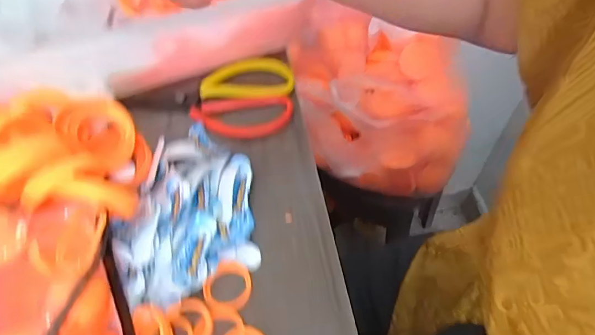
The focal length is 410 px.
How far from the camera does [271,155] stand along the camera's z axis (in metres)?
0.36

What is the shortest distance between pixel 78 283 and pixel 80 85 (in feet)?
0.63

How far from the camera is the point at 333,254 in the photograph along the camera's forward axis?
1.055 ft

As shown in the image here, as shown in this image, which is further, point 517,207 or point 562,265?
point 517,207

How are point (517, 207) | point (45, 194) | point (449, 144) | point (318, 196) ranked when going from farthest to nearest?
1. point (449, 144)
2. point (318, 196)
3. point (45, 194)
4. point (517, 207)

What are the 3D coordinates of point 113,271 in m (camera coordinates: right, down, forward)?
(-0.127, 0.073, 0.291)

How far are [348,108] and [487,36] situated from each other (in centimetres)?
27.7

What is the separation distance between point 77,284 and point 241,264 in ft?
0.34

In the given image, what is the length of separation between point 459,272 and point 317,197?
0.14m

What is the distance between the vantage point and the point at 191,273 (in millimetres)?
292

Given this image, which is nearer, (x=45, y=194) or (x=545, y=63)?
(x=545, y=63)

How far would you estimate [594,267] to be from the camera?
16.1cm

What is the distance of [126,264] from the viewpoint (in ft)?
0.97

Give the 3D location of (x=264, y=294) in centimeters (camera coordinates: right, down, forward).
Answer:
(-2.4, 9.3, 30.0)

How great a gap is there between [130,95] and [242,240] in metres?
0.19

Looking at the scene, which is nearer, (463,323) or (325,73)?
(463,323)

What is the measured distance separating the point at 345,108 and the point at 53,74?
1.196ft

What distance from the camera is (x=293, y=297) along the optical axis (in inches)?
11.86

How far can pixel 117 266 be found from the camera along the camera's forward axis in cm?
29.3

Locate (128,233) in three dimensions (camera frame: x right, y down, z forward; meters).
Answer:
(-0.125, 0.049, 0.314)

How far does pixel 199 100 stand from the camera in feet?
1.31

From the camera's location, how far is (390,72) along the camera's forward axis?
654 millimetres

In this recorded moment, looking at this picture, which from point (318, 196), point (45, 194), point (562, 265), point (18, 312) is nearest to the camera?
point (562, 265)
